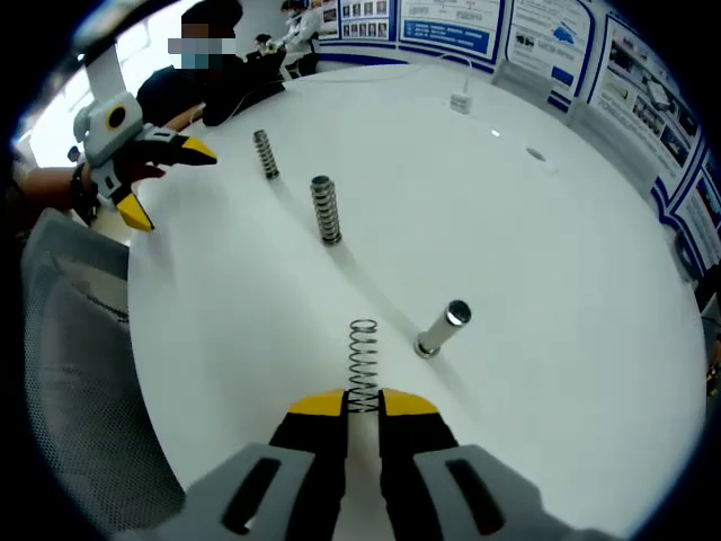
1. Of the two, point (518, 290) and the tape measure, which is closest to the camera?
I can't spot any tape measure.
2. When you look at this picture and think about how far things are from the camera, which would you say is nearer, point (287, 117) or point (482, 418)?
For point (287, 117) versus point (482, 418), closer to the camera is point (482, 418).
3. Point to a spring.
(362, 364)
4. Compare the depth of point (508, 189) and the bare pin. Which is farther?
When point (508, 189) and the bare pin are compared by camera distance, the farther is point (508, 189).
